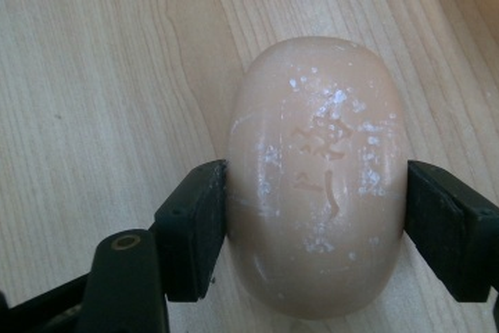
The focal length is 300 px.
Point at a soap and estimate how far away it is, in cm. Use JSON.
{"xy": [318, 147], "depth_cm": 7.6}
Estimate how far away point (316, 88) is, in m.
0.079
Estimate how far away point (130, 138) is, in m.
0.114
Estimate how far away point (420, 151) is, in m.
0.114
